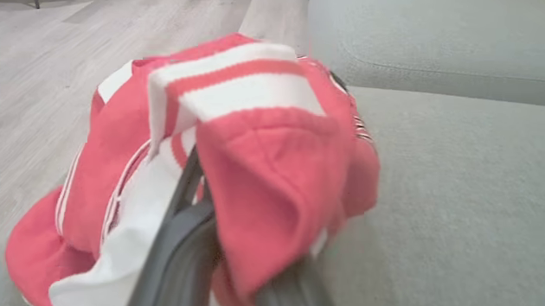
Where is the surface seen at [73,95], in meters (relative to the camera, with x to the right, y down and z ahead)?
(-0.570, -0.164, 1.152)

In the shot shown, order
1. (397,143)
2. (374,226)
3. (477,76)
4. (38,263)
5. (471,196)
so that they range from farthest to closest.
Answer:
(477,76)
(397,143)
(471,196)
(374,226)
(38,263)

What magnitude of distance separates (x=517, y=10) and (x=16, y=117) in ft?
3.799

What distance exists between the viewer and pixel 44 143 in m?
0.969

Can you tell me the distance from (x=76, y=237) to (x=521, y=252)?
27.2 cm

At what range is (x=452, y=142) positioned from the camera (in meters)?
0.389

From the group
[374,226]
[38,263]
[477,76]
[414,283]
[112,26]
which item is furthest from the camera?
[112,26]

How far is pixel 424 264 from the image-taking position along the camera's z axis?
0.274 meters

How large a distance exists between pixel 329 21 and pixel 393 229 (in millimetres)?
627

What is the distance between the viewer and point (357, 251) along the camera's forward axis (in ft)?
0.917

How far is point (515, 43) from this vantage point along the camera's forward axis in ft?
2.220

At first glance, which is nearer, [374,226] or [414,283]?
[414,283]

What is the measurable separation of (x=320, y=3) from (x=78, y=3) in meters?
1.312

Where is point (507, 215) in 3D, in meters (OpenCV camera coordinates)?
(0.161, 0.042, 0.312)

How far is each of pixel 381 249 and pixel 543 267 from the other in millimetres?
97

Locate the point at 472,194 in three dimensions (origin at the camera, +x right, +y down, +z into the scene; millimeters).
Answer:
(146, 29, 330)

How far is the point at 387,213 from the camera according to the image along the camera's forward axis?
308mm

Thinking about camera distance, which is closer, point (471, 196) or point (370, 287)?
point (370, 287)

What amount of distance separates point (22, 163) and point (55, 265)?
80.1 centimetres

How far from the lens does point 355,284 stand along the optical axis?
10.24 inches

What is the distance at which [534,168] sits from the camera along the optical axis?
36.2 cm

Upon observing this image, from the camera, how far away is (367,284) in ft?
0.855

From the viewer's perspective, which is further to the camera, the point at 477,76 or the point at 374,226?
the point at 477,76
